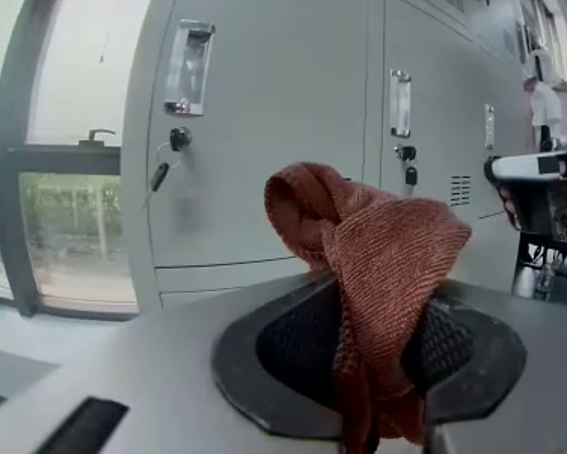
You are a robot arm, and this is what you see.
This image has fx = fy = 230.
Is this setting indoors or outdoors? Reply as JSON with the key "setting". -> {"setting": "indoors"}
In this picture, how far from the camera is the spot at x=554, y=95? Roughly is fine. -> That's 511 mm.
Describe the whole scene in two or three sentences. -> A gripper holds a bunched, textured reddish-brown cloth in front of a row of grey lockers with keys in their locks. To the left is a dark-framed window with greenery visible outside. On the right edge, part of a white and black device can be seen.
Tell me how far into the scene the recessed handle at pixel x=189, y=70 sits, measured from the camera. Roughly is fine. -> 221 mm or so.
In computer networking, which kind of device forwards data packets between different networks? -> A router
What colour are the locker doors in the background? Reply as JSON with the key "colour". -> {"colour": "grey"}
